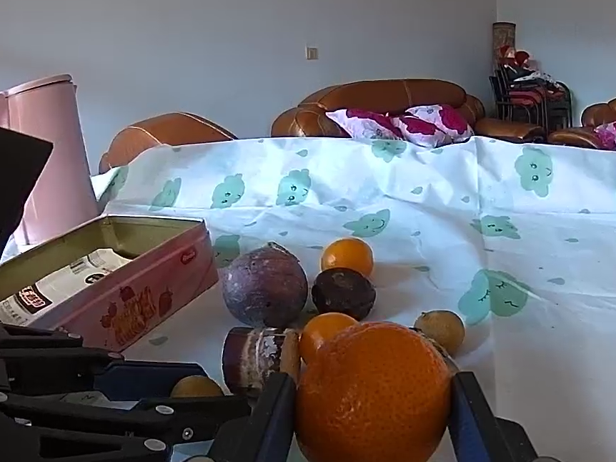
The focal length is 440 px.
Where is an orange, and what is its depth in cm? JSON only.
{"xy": [372, 405], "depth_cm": 10.0}
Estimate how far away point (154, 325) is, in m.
0.27
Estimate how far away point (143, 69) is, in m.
2.14
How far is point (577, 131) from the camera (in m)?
3.20
